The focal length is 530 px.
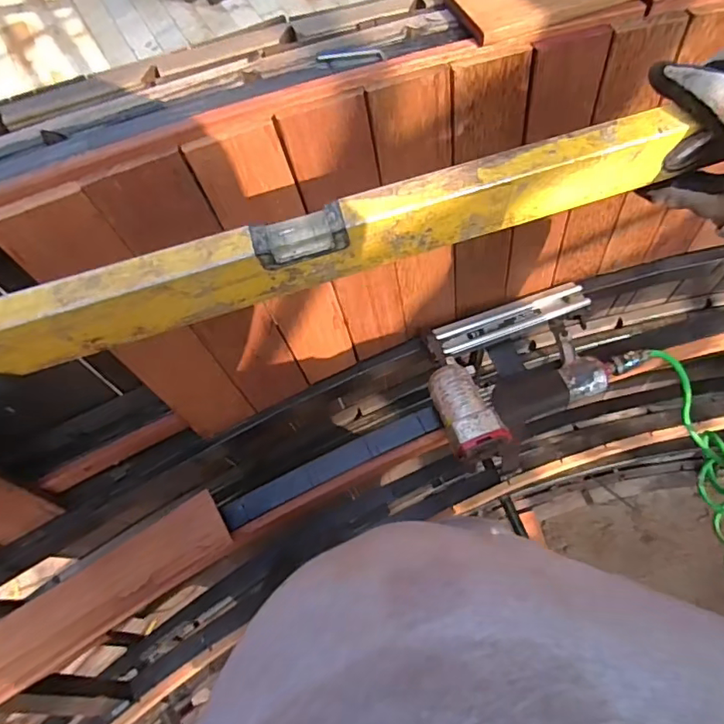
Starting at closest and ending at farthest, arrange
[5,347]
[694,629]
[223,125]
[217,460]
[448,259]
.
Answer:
[694,629], [5,347], [223,125], [448,259], [217,460]

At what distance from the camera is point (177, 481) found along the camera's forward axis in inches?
30.70

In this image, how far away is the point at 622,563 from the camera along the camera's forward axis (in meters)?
1.26

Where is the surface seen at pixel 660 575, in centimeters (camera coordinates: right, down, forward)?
(71.1, 50.6, 122.6)

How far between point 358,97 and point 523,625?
348mm

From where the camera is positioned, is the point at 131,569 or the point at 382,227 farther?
the point at 131,569

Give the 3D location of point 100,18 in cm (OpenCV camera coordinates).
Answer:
(-101.7, -135.1, 210.1)

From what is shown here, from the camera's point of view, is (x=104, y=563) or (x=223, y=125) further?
(x=104, y=563)

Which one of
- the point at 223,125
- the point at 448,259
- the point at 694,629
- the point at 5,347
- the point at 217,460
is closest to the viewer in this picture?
the point at 694,629

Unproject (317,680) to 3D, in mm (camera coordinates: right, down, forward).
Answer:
(-19, 149, 267)

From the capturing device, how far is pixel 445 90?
38.6 cm

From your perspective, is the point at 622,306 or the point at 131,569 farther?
the point at 622,306

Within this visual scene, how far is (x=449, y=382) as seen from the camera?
1.883 ft

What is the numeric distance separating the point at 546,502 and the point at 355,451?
0.85m

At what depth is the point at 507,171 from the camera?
27.5 cm

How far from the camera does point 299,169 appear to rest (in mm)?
406

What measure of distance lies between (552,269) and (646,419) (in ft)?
1.28

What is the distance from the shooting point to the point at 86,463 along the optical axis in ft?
1.97

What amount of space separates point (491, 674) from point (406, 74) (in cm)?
37.1

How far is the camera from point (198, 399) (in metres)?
0.58

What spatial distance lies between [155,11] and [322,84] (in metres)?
2.23

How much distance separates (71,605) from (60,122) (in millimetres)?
437

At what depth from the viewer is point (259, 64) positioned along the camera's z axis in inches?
15.37
